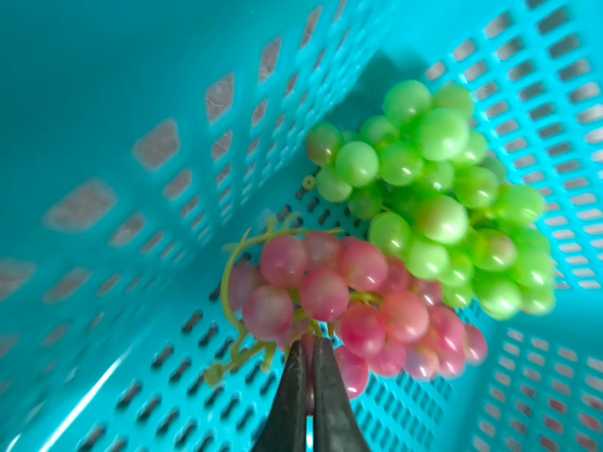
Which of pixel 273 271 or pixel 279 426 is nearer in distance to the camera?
pixel 279 426

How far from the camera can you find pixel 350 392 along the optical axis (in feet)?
0.294

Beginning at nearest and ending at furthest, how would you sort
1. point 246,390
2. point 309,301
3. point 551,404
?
point 309,301 → point 246,390 → point 551,404

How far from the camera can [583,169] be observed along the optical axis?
117 mm

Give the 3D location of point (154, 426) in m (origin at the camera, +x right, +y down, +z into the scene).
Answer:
(-0.056, 0.072, 0.102)

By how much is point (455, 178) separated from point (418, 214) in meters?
0.030

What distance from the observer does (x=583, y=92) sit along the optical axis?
0.100m

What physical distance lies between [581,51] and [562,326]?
167 millimetres

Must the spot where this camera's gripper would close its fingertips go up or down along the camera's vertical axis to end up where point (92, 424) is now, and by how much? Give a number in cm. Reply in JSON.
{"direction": "down", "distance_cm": 1.8}

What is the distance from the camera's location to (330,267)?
0.321ft

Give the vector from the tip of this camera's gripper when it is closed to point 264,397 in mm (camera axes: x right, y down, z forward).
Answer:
(-21, 27, 23)

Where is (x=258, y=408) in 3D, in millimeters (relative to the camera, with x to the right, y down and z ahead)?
(-19, 78, 119)

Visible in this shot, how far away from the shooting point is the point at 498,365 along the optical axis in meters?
0.185

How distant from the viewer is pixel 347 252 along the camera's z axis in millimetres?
98

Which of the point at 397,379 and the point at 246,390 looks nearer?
the point at 246,390

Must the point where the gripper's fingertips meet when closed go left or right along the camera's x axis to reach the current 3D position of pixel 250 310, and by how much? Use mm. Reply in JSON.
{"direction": "left", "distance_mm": 22}

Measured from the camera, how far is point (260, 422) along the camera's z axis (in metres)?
0.119

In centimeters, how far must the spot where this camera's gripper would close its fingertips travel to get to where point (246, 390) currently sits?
4.1

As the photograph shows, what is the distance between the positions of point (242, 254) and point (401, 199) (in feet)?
0.250

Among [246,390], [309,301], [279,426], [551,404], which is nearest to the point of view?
[279,426]

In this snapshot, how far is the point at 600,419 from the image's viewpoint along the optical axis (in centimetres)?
14.1

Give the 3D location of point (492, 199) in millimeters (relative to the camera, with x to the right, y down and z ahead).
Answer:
(88, -11, 113)

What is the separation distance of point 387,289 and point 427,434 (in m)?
0.126

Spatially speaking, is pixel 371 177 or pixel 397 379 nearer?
pixel 371 177

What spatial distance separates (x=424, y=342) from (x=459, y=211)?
0.054 meters

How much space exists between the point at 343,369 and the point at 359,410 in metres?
0.073

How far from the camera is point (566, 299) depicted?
167 mm
